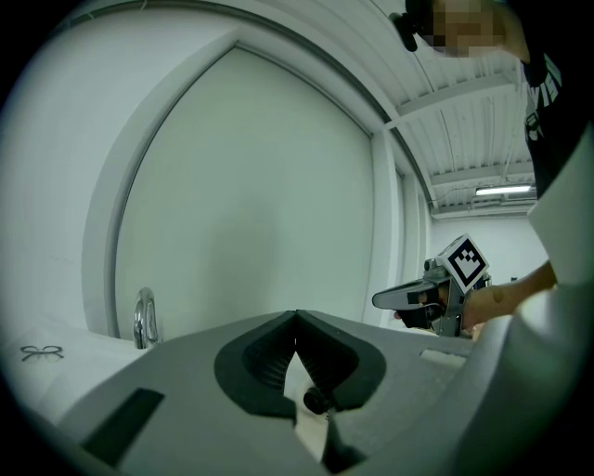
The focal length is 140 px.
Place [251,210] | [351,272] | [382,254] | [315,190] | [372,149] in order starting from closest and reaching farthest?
[251,210]
[315,190]
[351,272]
[382,254]
[372,149]

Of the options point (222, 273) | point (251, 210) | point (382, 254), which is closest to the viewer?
point (222, 273)

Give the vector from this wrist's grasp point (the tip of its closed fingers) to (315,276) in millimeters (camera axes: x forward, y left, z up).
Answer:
(648, -94, -157)

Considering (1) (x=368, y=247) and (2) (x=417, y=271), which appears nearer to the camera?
(1) (x=368, y=247)

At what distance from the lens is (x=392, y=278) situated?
3.427 feet

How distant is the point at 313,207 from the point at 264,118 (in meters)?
0.560

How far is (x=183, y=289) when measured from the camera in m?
0.410

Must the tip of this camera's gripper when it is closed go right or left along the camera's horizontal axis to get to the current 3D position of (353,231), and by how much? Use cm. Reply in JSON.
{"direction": "right", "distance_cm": 40.2}

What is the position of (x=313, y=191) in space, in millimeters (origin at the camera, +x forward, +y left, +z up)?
(767, -94, 265)

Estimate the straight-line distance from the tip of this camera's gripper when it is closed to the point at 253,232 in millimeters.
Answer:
507

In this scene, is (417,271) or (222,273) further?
(417,271)

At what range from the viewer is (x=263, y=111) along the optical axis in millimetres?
594

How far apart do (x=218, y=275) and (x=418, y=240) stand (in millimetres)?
2274

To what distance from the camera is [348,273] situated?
3.079 feet

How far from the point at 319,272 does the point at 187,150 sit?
2.835 feet

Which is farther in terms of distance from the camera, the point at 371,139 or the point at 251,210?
the point at 371,139

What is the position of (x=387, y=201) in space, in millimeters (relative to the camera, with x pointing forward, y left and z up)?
(1104, -811, 335)

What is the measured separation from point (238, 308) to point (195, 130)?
2.529 ft

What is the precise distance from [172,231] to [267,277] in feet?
1.384

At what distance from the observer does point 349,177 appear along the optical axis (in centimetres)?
98.5

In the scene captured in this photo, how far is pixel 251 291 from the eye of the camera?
556 mm

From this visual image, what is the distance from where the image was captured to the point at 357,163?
1.074 metres

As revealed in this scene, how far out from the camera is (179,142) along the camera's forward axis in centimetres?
39.3

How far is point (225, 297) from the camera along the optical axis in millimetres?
498

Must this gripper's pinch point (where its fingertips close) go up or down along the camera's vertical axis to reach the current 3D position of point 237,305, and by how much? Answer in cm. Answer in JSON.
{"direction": "down", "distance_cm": 22.1}

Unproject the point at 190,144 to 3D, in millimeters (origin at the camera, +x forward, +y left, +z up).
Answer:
(419, 425, 378)

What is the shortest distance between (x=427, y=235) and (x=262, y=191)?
118.94 inches
